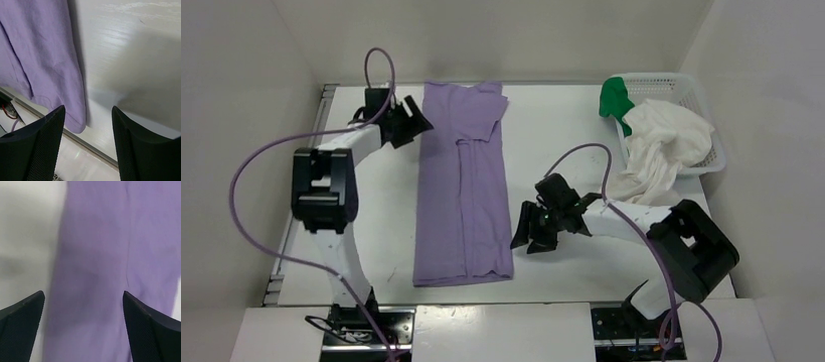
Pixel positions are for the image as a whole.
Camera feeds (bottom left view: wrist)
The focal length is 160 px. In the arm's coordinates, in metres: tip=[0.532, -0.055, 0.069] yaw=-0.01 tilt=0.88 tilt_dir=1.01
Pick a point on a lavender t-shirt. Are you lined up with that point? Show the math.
Lavender t-shirt: at (122, 236)
Spot straight below the gripper: (61, 283)
Error right in the picture ≈ 0.089 m
Error up in the picture ≈ 0.057 m
Picture right, in the arm's axes = (cos(yaw), sin(yaw)) = (cos(-0.01), sin(-0.01)) = (1.000, -0.010)
Picture up, in the arm's axes = (-sin(yaw), cos(yaw)) = (0.010, 1.000)
Move = error right × picture right + error up × picture up = 0.089 × (1.000, -0.010) + 0.057 × (0.010, 1.000) = (0.090, 0.056) m
New position = tip + move = (0.532, -0.055) + (0.090, 0.056) = (0.622, 0.001) m
Distance to move = √(0.090² + 0.056²) = 0.106 m
Lined up (within 0.02 m)? 0.106 ≥ 0.02, so no
